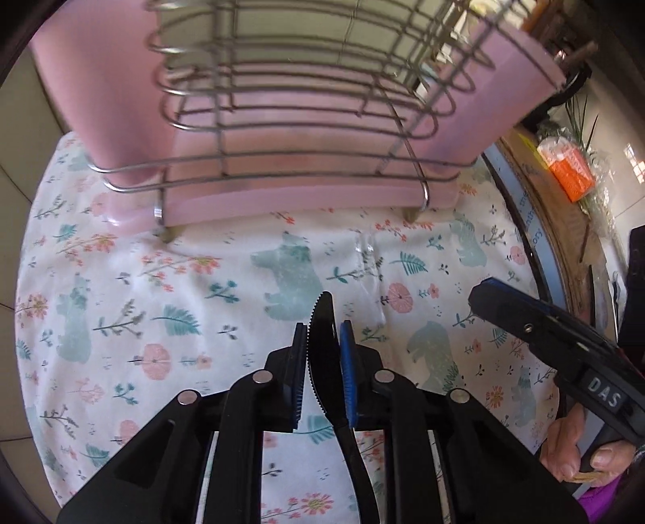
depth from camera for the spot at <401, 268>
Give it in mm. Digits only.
175

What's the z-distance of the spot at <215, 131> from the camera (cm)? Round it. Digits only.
9

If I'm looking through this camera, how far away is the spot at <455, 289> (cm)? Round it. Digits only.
18

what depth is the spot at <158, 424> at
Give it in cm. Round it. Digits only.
5

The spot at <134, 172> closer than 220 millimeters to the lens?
Yes

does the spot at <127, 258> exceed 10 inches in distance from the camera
No

